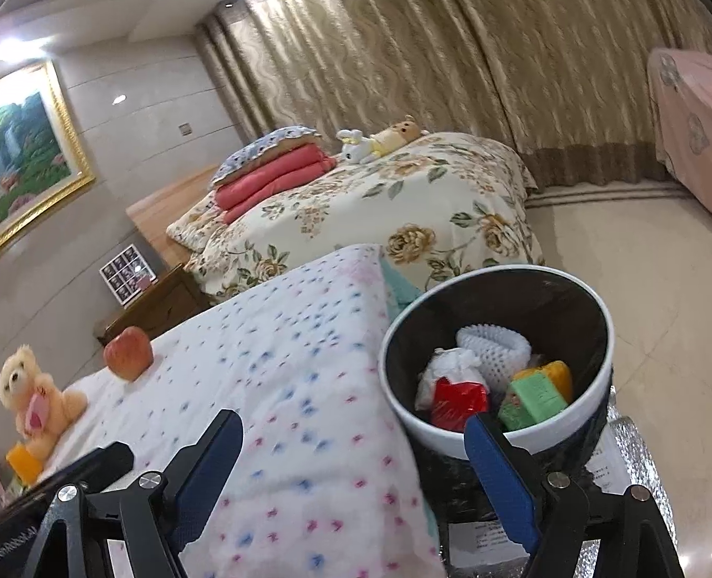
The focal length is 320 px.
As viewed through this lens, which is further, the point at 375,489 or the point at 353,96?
the point at 353,96

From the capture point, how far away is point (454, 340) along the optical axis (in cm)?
33.6

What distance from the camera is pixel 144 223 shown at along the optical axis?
1503 millimetres

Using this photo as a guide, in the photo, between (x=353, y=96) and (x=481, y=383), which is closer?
(x=481, y=383)

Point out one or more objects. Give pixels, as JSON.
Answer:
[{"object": "trash bin", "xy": [602, 301]}]

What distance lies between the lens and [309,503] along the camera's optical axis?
15.4cm

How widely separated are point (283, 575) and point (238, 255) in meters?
1.334

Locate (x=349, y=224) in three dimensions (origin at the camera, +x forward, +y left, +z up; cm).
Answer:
(101.8, 2.0, 20.5)

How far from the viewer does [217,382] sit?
1.025 ft

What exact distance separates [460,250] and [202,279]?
121.1 cm

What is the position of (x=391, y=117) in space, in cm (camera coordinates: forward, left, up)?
(184.8, -22.5, 109.7)

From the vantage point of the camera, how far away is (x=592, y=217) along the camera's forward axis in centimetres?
121.2

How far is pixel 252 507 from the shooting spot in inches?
6.41

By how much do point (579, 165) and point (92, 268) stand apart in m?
2.810

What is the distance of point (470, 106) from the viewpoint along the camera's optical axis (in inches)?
62.61

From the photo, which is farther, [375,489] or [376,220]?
[376,220]

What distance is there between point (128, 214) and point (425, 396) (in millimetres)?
1853

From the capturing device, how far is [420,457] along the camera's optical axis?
0.202 meters
